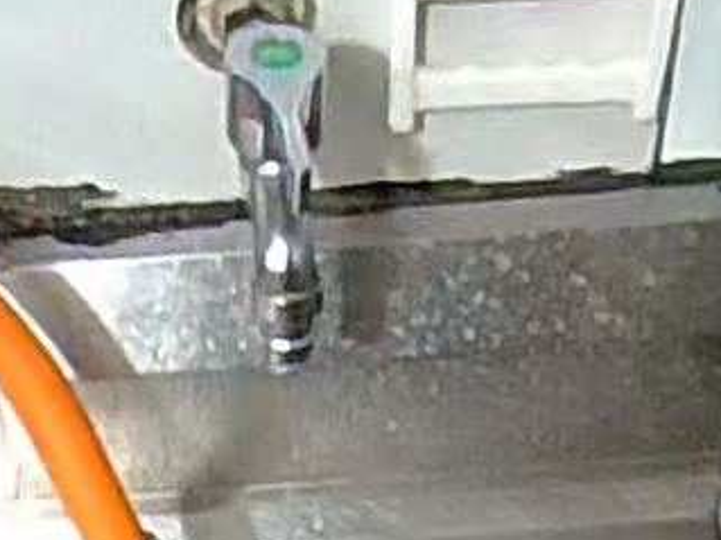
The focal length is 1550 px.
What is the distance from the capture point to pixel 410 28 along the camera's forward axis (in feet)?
1.74

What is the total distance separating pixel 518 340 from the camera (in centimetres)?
59.8

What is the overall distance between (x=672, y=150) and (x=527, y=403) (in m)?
0.11

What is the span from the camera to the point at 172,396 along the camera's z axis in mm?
607

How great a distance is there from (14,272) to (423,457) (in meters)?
0.18

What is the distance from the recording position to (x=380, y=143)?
583 millimetres

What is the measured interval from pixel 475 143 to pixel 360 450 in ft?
0.43

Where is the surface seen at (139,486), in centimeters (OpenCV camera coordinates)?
(-8.9, 8.8, 62.1)

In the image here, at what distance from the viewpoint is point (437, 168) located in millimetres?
584

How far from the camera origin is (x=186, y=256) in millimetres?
587

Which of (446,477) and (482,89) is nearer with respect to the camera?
(482,89)

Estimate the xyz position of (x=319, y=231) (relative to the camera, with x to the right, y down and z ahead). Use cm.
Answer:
(-1.5, -1.4, 58.2)

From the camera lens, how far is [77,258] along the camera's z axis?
0.57 m

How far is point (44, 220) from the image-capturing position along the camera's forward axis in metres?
0.58

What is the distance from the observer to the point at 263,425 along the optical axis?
61.5cm

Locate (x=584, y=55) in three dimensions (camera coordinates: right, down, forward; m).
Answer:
(0.077, -0.074, 0.548)

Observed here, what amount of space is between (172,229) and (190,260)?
0.01 m

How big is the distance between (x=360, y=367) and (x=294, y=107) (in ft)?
0.59

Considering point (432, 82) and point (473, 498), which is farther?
point (473, 498)

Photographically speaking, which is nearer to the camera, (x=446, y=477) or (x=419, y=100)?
(x=419, y=100)

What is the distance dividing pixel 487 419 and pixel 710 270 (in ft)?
0.34
